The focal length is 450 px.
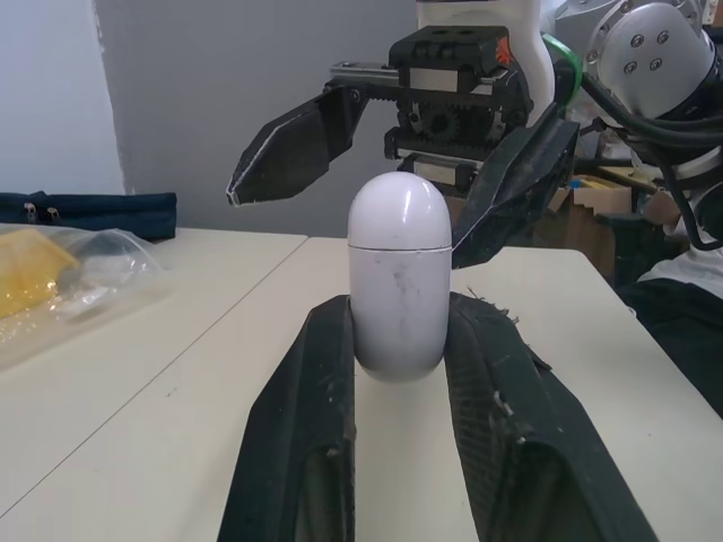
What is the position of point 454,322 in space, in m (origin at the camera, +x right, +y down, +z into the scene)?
(0.018, 0.010, 0.085)

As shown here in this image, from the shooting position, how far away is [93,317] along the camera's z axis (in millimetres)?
419

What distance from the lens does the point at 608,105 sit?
201 millimetres

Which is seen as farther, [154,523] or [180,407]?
[180,407]

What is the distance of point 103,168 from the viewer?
30.64 inches

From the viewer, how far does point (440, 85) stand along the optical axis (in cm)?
15.7

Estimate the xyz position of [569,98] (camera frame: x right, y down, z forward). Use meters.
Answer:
(0.088, -0.074, 0.185)

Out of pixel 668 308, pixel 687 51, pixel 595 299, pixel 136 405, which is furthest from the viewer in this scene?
pixel 668 308

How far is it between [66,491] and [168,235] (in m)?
0.57

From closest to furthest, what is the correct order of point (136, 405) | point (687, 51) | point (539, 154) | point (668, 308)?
point (539, 154), point (687, 51), point (136, 405), point (668, 308)

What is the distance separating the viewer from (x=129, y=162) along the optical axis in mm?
808

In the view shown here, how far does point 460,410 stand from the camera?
2.96 inches

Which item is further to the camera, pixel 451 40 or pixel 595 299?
pixel 595 299

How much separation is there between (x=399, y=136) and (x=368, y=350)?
124 mm

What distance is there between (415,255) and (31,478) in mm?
278

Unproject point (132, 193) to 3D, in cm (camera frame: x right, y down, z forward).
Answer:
(-43.6, -14.9, 82.2)

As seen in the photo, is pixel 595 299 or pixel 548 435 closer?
pixel 548 435

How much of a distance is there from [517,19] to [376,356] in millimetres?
130

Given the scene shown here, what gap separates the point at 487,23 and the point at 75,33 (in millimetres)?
811

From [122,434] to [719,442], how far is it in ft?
1.26

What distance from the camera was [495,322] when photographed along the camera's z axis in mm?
78

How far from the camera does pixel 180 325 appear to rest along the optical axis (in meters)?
0.41

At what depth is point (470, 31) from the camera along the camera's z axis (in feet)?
0.50
